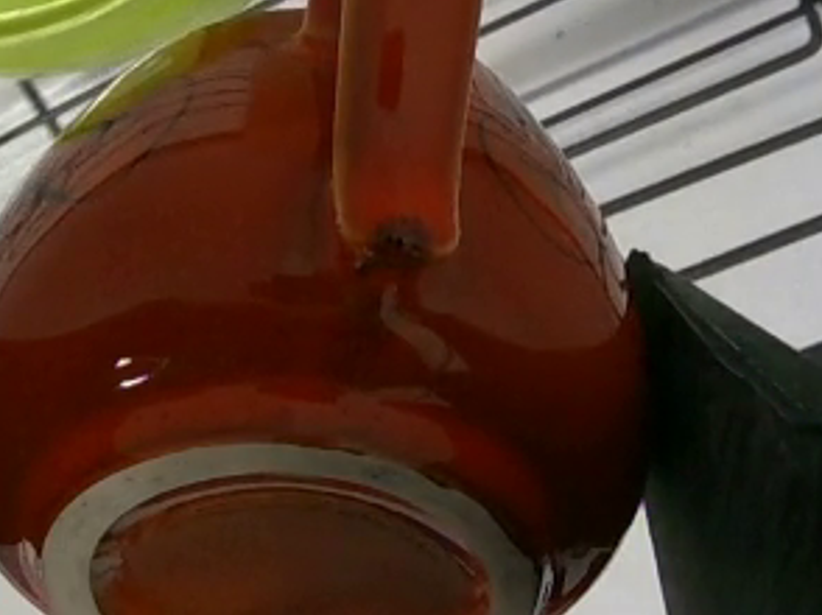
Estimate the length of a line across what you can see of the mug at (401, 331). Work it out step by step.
Actual span ≈ 7.4 cm
Endpoints: (114, 88), (628, 524)
Span in pixels = √((628 − 114)² + (524 − 88)²) = 674 px
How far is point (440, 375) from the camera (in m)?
0.103
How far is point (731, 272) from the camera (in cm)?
32.6
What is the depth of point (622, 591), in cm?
38.0
